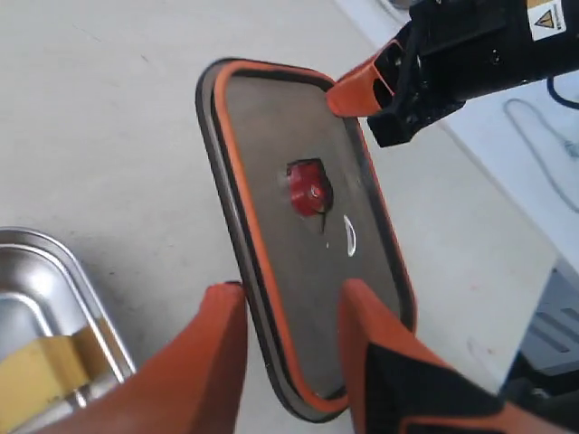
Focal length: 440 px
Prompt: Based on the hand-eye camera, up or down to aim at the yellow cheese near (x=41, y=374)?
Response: Shift down, then it points at the yellow cheese near (x=41, y=374).

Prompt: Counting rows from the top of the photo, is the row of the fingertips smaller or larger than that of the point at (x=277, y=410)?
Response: The row number is smaller for the fingertips.

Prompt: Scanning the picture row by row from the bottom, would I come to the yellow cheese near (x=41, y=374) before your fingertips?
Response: Yes.

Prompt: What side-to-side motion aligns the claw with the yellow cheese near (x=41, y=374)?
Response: Probably 5.1 inches to the left.

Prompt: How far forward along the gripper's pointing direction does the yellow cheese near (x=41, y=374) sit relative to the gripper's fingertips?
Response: Approx. 3.3 inches.

